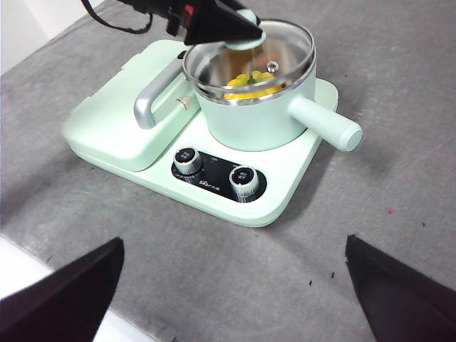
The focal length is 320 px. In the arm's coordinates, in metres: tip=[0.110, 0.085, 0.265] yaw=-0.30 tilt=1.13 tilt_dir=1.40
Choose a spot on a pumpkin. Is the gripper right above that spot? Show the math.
Pumpkin: pixel (241, 80)
Going straight down, the gripper lands: below the image
Error right in the image: about -0.018 m
Error up in the image: about 0.276 m
Image right, in the arm's axes = (cos(yaw), sin(yaw)) = (cos(-0.30), sin(-0.30)) = (0.955, -0.296)
Image up, in the arm's axes = (-sin(yaw), cos(yaw)) = (0.296, 0.955)
Move = error right * image right + error up * image up = -0.018 * (0.955, -0.296) + 0.276 * (0.296, 0.955) = (0.065, 0.269) m
Goal = tip + move = (0.110, 0.085) + (0.065, 0.269) = (0.175, 0.354) m
Length of the move = sqrt(0.065^2 + 0.269^2) = 0.277 m
Lined up (within 0.02 m)? 0.277 >= 0.02, so no
